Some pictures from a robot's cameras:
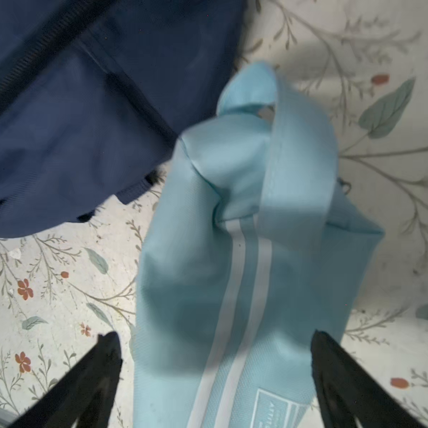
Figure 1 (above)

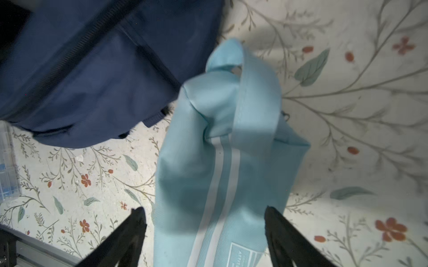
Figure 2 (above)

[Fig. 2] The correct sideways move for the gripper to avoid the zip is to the right.
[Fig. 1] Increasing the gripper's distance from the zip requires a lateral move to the right.
